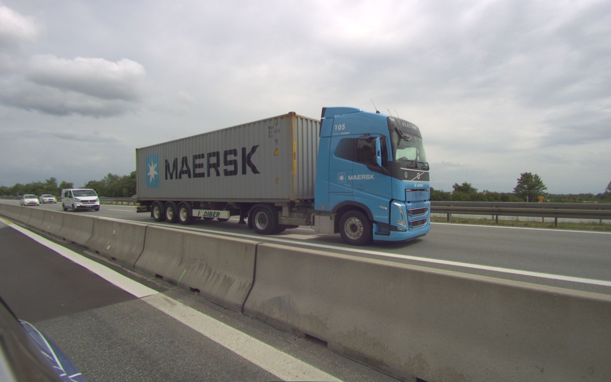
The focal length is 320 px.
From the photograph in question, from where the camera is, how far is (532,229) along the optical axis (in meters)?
11.4

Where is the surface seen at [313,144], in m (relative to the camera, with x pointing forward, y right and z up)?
(9.54, 0.39, 1.34)

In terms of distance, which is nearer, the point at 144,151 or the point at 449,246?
the point at 449,246

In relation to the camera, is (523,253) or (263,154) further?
(263,154)

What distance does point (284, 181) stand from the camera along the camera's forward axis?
10.4 m

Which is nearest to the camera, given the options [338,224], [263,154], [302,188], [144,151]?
[338,224]

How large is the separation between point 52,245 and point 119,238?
3974mm

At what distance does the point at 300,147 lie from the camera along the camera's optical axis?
9.95 meters

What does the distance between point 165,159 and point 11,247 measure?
7.74 meters

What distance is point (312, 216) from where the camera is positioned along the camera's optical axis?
377 inches

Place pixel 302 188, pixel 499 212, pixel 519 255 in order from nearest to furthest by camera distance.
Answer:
pixel 519 255
pixel 302 188
pixel 499 212

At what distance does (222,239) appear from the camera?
1006 centimetres

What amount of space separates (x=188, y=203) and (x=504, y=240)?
40.7ft

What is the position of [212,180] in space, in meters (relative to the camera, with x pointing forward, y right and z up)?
(13.18, -3.67, 0.37)

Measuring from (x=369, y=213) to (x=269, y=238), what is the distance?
3.32 meters

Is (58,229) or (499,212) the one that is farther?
(499,212)

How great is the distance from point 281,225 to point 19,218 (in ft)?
55.1

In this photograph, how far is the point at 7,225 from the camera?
52.4ft

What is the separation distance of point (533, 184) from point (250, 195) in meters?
79.0

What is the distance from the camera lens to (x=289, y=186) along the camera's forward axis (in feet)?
33.7

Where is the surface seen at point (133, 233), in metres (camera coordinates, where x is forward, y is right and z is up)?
(6.72, -3.54, -0.89)

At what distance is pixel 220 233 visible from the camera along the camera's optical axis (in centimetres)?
1155

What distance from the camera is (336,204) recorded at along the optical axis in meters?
9.14
